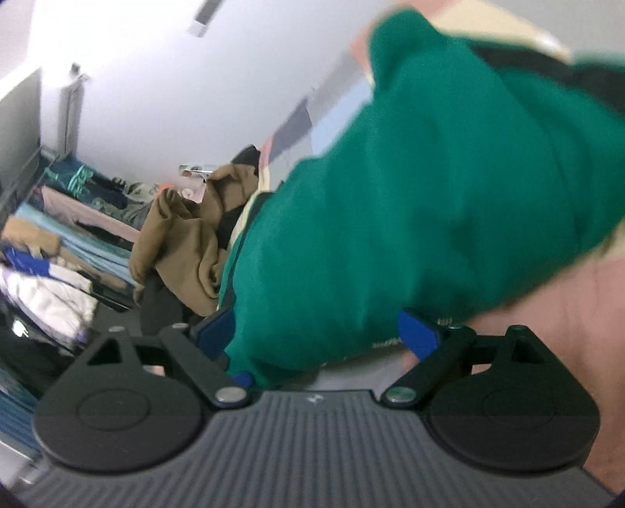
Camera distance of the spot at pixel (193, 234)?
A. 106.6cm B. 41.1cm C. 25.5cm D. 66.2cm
D. 66.2cm
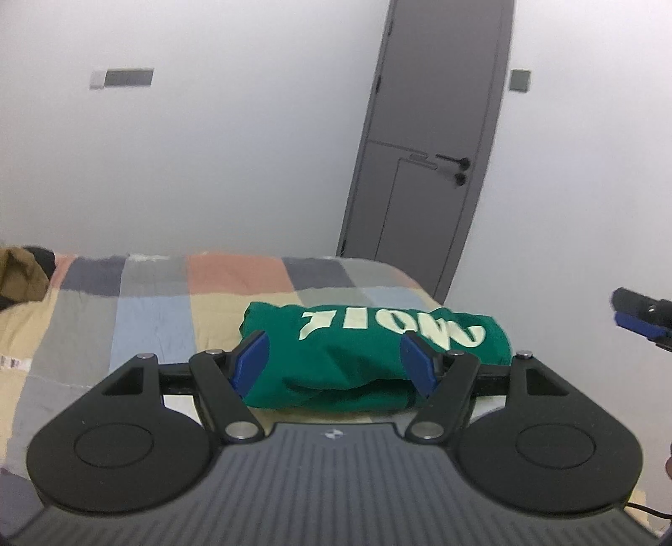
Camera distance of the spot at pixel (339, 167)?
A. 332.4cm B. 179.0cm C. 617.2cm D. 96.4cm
B. 179.0cm
